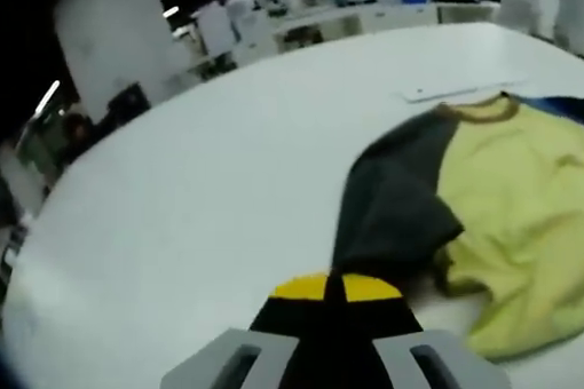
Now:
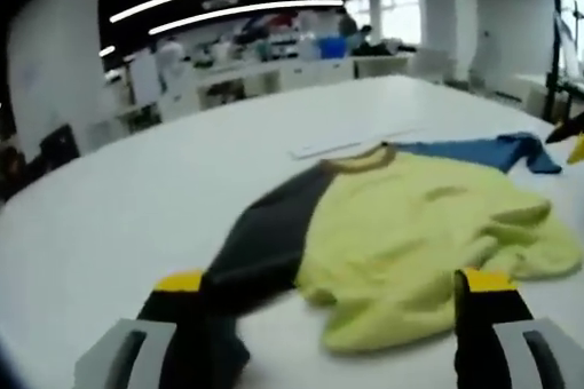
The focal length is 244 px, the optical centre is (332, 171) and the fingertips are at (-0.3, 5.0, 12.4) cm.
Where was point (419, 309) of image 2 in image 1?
[565, 304]
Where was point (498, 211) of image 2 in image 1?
out of view
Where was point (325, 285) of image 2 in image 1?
[468, 267]
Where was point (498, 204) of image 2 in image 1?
out of view
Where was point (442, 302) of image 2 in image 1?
[582, 296]
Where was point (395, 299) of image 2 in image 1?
[549, 291]
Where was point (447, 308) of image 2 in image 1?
out of view
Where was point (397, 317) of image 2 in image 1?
[548, 314]
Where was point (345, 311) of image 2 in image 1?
[496, 306]
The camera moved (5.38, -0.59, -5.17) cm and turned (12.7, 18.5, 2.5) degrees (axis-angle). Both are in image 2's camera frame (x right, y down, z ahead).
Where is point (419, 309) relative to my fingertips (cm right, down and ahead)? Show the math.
Match in image 1: (565, 304)
Lens distortion: too large to triangulate
Depth ~ 15.5 cm
Right of the camera ~ 6.7 cm
Down from the camera ~ 10.5 cm
From the fingertips = (right, down, depth) - fingertips = (6.7, 10.5, 15.5) - (-0.3, 5.0, 12.4) = (7.0, 5.5, 3.1) cm
If I closed now, would that point be between the fingertips? no
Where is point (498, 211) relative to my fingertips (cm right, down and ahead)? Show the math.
Match in image 1: out of view, so can't triangulate
Depth ~ 22.6 cm
Right of the camera ~ 18.8 cm
Down from the camera ~ 4.5 cm
From the fingertips = (right, down, depth) - fingertips = (18.8, 4.5, 22.6) - (-0.3, 5.0, 12.4) = (19.1, -0.5, 10.2) cm
If I closed now, would that point be between the fingertips? no
